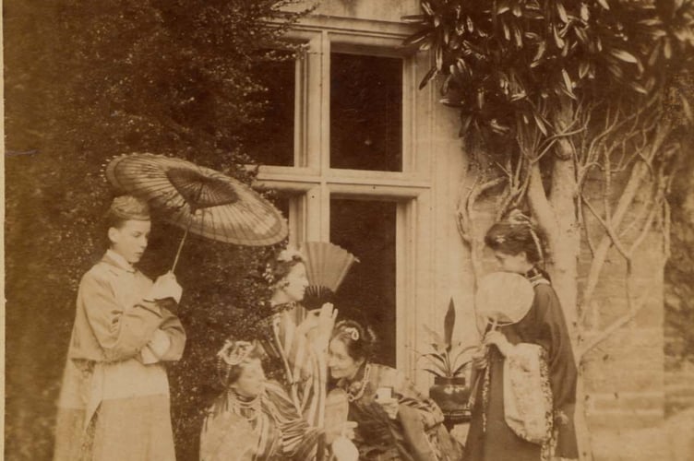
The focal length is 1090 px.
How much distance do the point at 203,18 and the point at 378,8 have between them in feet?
2.63

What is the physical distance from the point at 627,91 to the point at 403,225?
1.16 meters

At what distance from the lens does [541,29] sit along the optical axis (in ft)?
15.1

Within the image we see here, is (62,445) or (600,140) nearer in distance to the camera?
(62,445)

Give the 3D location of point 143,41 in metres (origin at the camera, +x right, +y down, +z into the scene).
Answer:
(-0.76, -0.70, 4.05)

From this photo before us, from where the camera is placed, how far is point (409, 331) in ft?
14.8

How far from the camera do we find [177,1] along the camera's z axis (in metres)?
4.11

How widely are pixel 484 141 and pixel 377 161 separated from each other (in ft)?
1.59

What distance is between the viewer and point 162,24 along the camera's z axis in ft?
13.4

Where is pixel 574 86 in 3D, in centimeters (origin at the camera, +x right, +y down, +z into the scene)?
(97, -62, 464)

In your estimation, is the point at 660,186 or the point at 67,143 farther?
the point at 660,186

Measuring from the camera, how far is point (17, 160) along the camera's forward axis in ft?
12.8

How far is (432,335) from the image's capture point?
4.54m

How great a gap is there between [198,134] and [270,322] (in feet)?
2.59

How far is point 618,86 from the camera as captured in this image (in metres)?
4.75

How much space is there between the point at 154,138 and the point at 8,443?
4.04ft

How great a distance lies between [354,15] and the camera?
14.8 ft

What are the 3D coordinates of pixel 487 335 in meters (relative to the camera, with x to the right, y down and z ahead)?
(0.59, 0.44, 4.58)

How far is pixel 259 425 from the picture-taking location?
13.9 feet

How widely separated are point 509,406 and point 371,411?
601 mm
